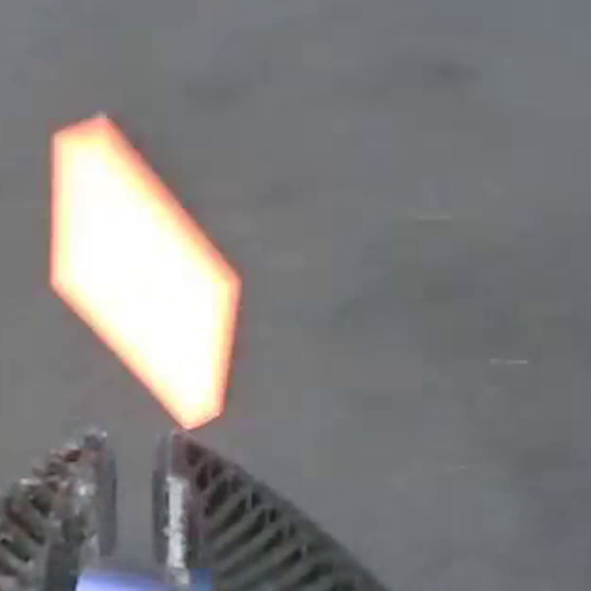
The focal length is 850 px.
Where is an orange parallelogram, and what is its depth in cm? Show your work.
Pixel: (137, 269)
Endpoints: (53, 169), (226, 379)
Size in pixels = sqrt((226 - 53)^2 + (379 - 169)^2) = 272 px
True size: about 6.5 cm
Distance from the camera = focal length * true size / size in pixels = 850 * 6.5 / 272 = 20.3 cm
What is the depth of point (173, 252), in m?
0.192
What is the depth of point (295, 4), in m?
0.183
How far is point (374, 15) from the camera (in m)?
0.185
